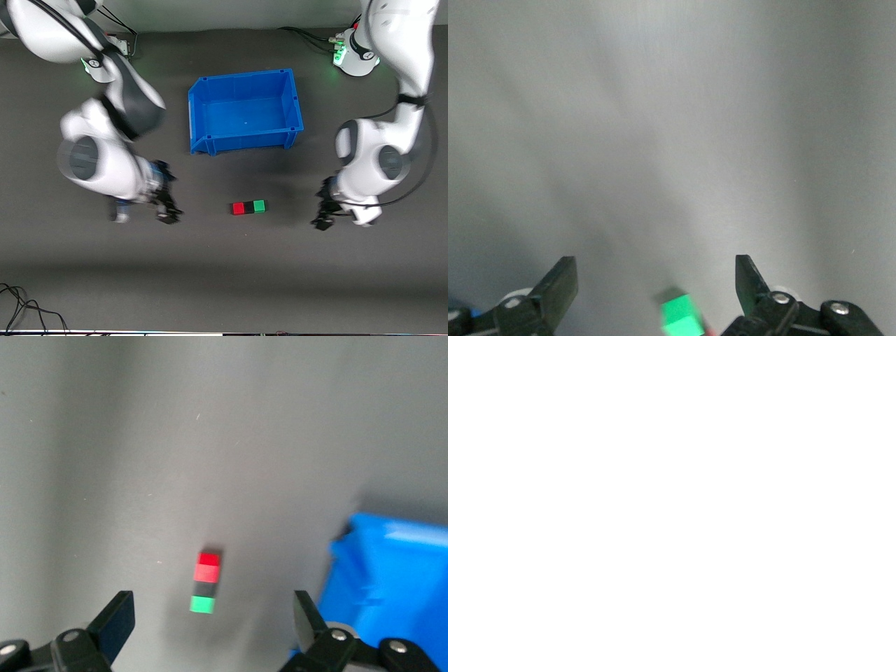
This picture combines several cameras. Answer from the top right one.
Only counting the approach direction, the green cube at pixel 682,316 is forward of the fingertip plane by 0.147 m.
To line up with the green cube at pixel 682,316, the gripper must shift right.
